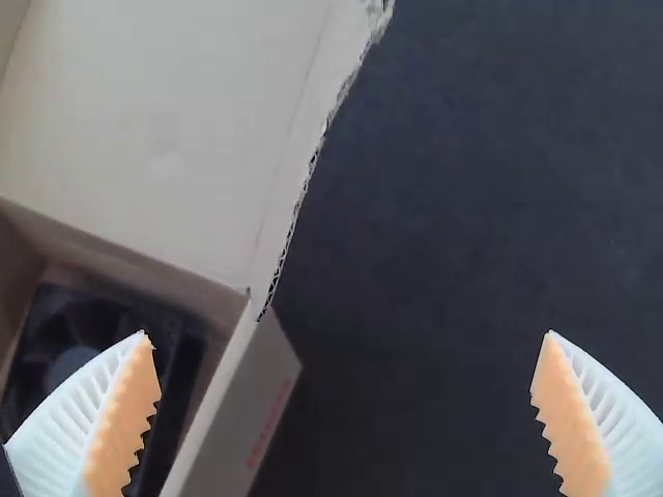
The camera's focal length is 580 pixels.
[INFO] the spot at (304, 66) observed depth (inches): 7.4
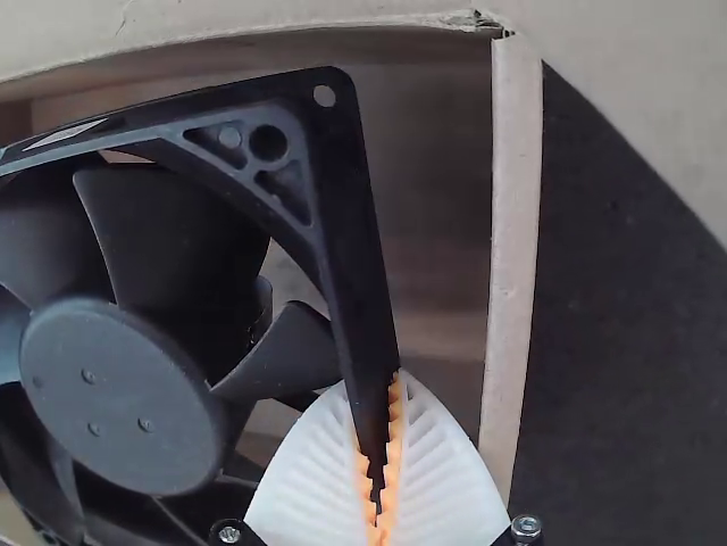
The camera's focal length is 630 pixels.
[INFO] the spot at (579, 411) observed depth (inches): 7.2
